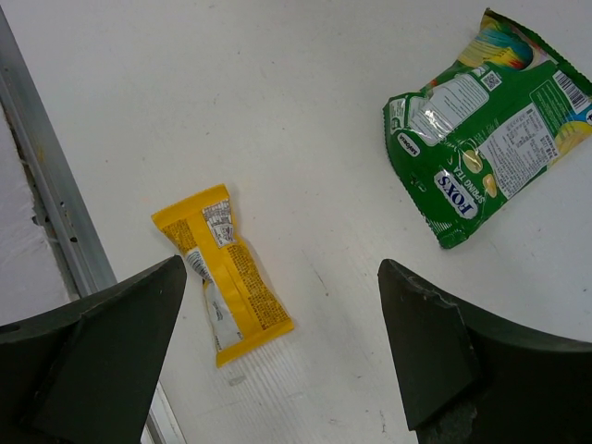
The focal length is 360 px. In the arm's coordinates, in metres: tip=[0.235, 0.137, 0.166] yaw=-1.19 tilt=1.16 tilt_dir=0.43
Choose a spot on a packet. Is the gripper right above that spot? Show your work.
Packet: pixel (472, 138)
Spot straight below the gripper: (307, 296)
Gap right in the image ≈ 0.127 m
Gap up in the image ≈ 0.114 m
Image right, in the arm's axes = (cos(yaw), sin(yaw)) = (cos(-1.19), sin(-1.19)) = (0.372, -0.928)
Image up, in the arm's axes = (-sin(yaw), cos(yaw)) = (0.928, 0.372)
Move = gap right * image right + gap up * image up = 0.127 * (0.372, -0.928) + 0.114 * (0.928, 0.372) = (0.153, -0.075) m
Target = tip + move = (0.235, 0.137) + (0.153, -0.075) = (0.388, 0.062) m
Length of the move = sqrt(0.153^2 + (-0.075)^2) = 0.170 m
Lined up (within 0.02 m)? 0.170 >= 0.02, so no
